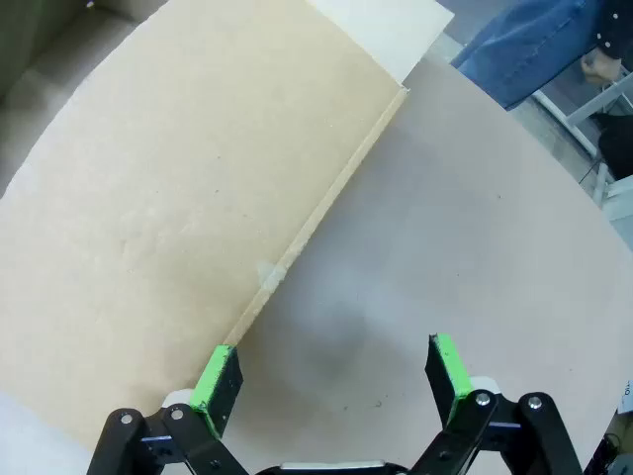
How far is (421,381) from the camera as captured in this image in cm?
26.0

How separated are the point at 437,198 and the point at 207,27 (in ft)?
0.726

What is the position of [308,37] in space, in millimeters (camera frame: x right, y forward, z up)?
(-4, 157, 103)

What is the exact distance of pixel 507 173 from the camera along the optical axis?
30.2cm

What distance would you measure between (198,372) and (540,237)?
31.3cm

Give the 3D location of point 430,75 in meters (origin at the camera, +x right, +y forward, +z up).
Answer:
(0.110, 0.309, 0.165)

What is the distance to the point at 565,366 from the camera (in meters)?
0.280

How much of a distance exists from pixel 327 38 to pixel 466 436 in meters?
0.179

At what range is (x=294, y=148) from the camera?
15.6cm

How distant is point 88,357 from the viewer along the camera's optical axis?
121 mm

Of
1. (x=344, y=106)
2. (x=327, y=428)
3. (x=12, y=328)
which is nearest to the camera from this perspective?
(x=12, y=328)

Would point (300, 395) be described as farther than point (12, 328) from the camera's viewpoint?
Yes

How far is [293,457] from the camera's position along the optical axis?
23.8 centimetres

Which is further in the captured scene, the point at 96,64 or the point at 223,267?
the point at 96,64

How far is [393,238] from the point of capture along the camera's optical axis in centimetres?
27.6

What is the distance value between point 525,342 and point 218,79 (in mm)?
313

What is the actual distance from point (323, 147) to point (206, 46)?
2.87 inches

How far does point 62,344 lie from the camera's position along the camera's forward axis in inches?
4.58

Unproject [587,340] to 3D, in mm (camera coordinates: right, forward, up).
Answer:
(282, 288, -99)

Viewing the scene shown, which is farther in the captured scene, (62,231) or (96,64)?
(96,64)

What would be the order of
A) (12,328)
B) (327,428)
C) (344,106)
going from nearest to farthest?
(12,328) → (344,106) → (327,428)

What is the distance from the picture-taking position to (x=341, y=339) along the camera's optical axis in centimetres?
25.8

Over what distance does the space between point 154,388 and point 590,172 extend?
189.4 centimetres
